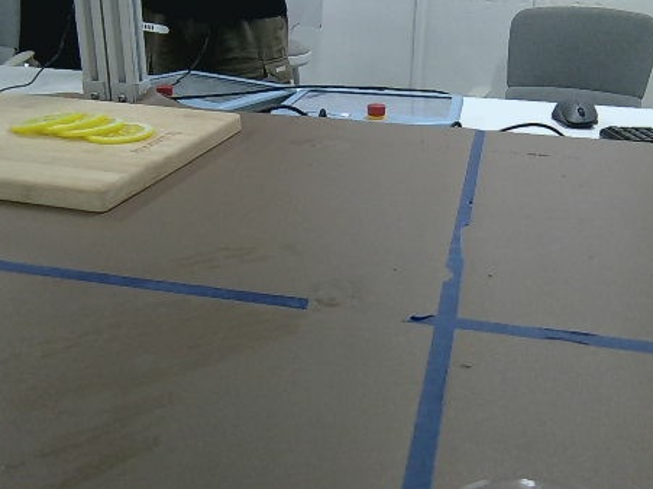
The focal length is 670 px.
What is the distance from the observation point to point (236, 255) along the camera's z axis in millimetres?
404

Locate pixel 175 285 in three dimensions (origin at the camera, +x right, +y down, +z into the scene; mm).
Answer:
(-81, 22, 369)

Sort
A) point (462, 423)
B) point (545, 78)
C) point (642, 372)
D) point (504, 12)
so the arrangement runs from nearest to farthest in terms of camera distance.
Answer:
point (462, 423), point (642, 372), point (545, 78), point (504, 12)

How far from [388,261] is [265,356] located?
11.9 cm

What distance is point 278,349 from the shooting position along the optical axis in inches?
12.25

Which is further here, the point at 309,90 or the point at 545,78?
the point at 545,78

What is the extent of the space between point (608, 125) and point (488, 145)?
0.613 m

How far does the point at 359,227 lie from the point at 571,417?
21.0 centimetres

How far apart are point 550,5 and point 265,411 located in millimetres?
2423

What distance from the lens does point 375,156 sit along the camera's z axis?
0.594 metres

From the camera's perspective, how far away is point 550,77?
2069 millimetres

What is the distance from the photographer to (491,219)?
46.4 cm

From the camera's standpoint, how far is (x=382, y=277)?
0.380m

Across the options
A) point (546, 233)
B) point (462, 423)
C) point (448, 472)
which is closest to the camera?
point (448, 472)

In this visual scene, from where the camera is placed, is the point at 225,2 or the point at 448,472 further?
the point at 225,2

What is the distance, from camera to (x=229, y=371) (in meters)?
0.296

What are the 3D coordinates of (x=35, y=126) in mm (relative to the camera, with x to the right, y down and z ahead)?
(-242, -99, 569)

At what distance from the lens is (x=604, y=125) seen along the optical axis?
1133 millimetres

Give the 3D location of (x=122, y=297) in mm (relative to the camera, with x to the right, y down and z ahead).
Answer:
(-106, 27, 356)

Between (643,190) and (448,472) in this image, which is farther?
(643,190)

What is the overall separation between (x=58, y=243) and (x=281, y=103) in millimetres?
743

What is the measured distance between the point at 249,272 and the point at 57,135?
0.279m

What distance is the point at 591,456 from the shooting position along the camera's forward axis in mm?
247
